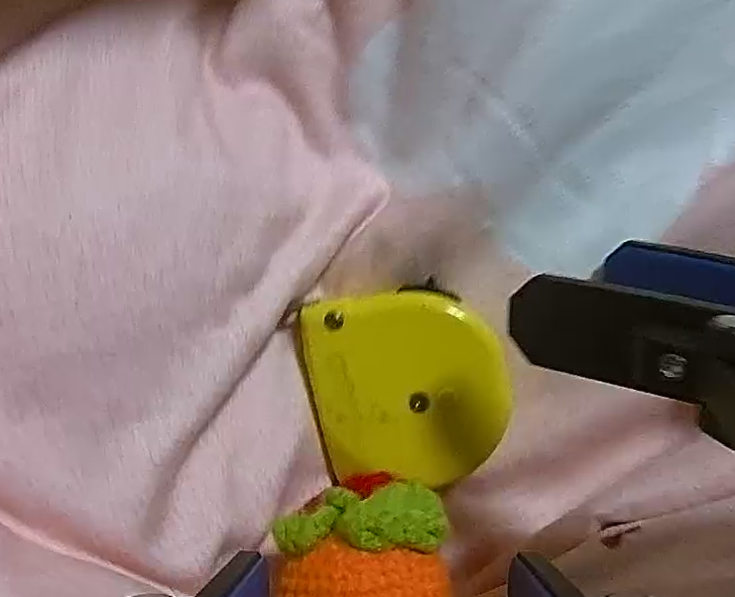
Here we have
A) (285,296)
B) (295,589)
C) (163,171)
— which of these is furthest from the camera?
(285,296)

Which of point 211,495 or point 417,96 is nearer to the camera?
point 211,495

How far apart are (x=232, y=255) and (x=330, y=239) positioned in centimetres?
3.3

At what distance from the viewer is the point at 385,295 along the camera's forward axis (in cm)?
18.2

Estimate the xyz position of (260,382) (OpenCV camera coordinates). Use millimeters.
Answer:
(-27, 21, 183)

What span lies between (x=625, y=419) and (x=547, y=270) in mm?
45

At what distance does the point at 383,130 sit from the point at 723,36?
9.7cm

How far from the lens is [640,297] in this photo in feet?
0.417

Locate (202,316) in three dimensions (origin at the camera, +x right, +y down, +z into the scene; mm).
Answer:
(-38, 4, 167)

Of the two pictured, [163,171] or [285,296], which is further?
[285,296]

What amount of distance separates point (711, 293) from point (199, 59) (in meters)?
0.142

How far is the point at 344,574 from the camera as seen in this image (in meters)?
0.132

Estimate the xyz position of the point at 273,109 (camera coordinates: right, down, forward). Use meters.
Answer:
(-0.026, -0.052, 0.197)

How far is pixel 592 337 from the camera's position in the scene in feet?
0.434

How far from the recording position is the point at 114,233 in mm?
155

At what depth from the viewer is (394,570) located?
5.24 inches

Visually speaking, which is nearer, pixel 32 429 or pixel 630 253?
pixel 32 429

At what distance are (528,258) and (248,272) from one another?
74 mm

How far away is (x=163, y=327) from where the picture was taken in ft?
0.526

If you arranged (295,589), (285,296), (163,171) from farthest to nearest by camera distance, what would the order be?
(285,296) > (163,171) > (295,589)

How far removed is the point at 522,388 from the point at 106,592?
4.65 inches

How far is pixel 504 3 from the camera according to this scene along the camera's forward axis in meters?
0.175

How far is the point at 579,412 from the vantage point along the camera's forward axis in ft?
0.620
